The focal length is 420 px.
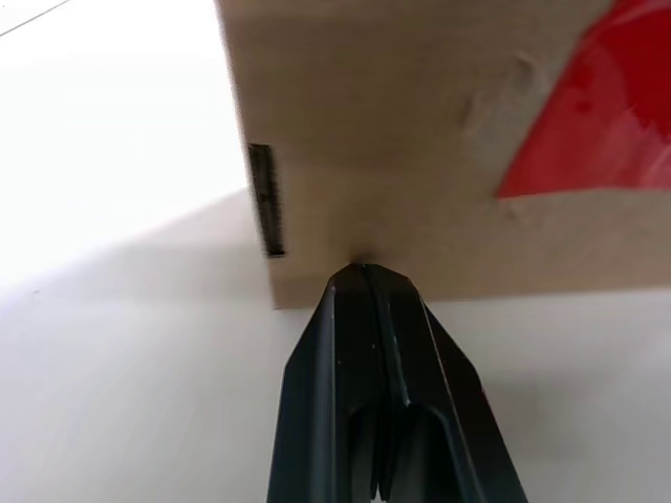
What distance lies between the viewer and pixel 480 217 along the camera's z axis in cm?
7.9

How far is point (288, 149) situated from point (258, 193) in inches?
0.51

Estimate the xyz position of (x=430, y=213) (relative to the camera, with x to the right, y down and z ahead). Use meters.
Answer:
(0.018, -0.007, 0.077)

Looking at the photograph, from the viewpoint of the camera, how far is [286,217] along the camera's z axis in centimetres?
7.9

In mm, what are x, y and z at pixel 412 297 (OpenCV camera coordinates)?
(13, 8, 70)

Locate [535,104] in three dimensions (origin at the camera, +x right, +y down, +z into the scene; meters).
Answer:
(0.030, -0.022, 0.062)

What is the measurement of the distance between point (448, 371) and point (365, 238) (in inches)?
1.27

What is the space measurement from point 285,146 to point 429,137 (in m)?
0.02

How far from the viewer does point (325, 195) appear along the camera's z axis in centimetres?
7.3

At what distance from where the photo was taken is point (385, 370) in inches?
2.43

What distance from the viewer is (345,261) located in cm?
9.0

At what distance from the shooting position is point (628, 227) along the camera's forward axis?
0.09 m

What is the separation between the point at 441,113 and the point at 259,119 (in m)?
0.03

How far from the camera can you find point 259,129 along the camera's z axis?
6.1cm

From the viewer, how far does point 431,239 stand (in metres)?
0.08

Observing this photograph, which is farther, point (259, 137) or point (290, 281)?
point (290, 281)

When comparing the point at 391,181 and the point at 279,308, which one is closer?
the point at 391,181

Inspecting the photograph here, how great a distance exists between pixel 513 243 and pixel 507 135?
30 millimetres

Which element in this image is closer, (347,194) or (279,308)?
(347,194)

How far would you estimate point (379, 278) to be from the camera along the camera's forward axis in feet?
0.25

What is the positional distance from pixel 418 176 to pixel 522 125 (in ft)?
0.06
